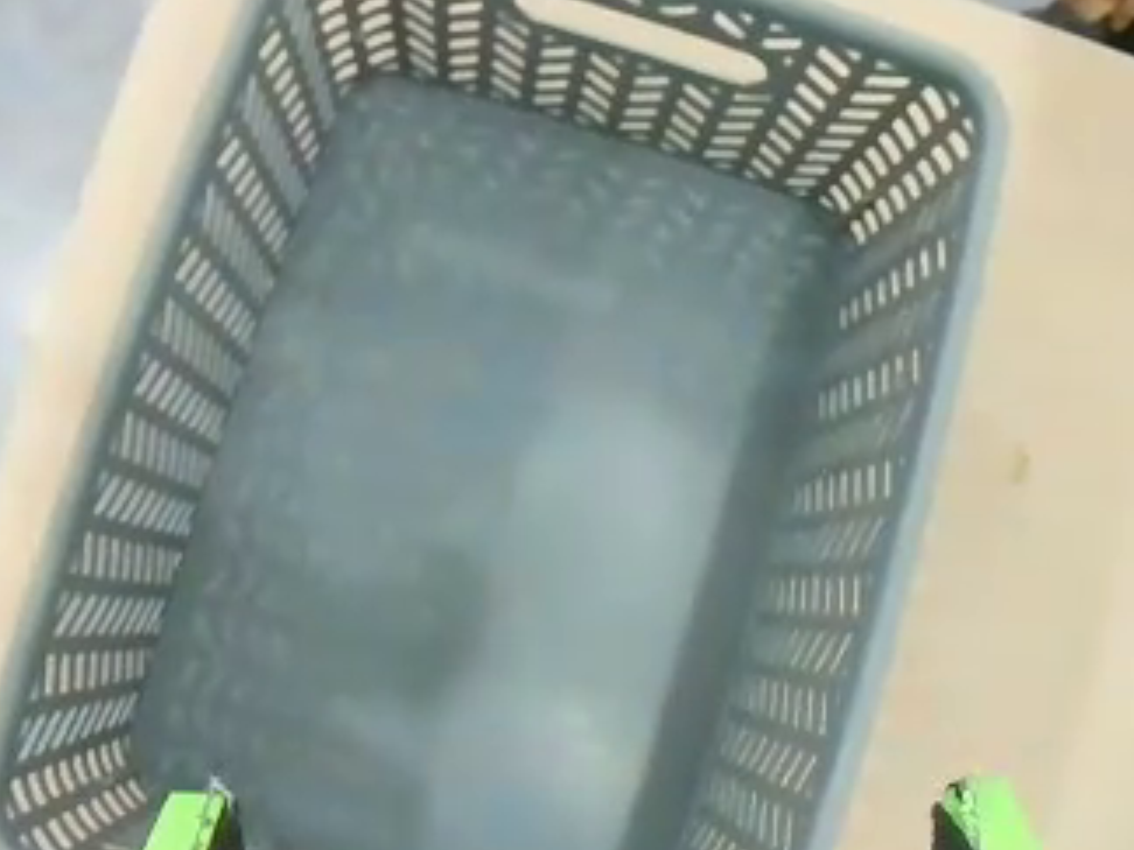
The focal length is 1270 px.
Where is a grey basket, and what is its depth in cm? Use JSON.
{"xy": [495, 501], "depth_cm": 45.1}
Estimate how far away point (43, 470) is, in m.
0.447
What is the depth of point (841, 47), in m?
0.368
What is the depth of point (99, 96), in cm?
135.3
